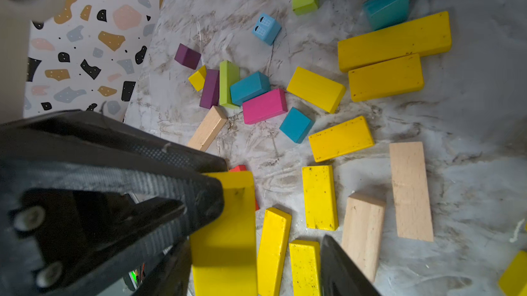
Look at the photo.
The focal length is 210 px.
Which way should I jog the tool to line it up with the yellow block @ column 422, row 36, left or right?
Should be right.
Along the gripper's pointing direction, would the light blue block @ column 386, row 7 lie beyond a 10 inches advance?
Nope
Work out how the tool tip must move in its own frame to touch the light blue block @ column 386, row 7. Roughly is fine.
Go 0.11 meters right, 0.09 meters up and 0.15 meters forward.
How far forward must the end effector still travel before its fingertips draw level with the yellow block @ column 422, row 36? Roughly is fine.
Close to 0.14 meters.
